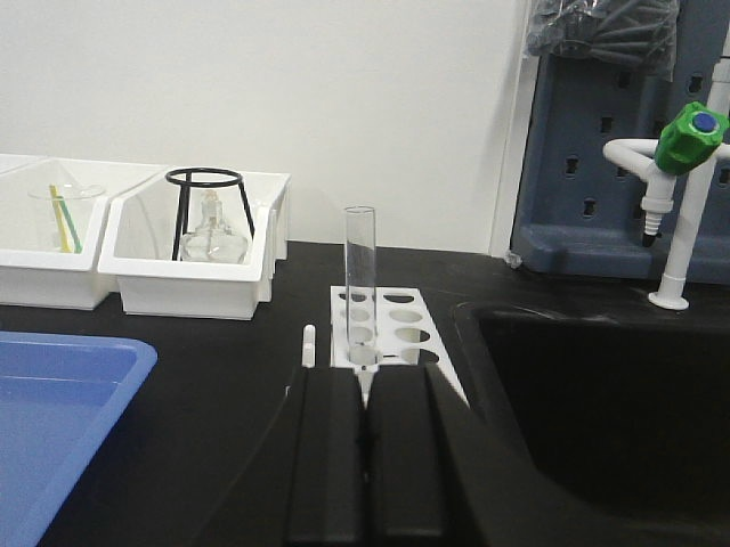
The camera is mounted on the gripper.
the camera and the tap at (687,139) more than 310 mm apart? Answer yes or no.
yes
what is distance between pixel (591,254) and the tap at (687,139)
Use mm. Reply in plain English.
Best guess: 289 mm.
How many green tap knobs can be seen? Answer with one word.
One
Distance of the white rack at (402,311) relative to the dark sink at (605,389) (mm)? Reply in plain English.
Around 344 mm, point to point.
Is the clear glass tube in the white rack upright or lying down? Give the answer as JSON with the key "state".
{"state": "upright"}
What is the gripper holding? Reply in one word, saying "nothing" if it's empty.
Nothing
